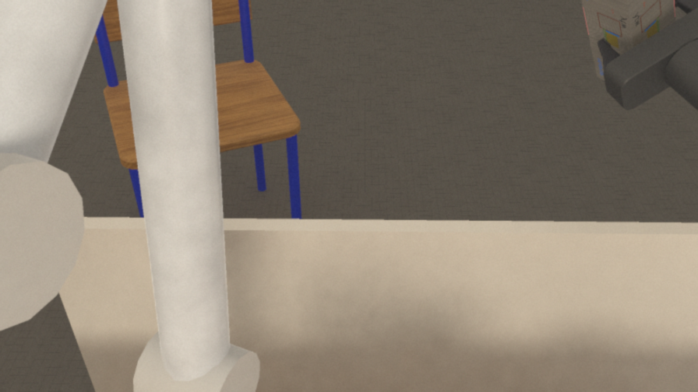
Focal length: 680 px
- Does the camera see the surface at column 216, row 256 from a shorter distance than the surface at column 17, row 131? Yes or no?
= no
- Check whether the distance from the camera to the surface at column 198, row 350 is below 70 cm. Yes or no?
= yes
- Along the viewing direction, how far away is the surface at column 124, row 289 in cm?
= 79.4
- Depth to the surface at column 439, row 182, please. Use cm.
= 225.4
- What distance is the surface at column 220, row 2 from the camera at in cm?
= 181.9
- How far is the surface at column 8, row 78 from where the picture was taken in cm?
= 24.0
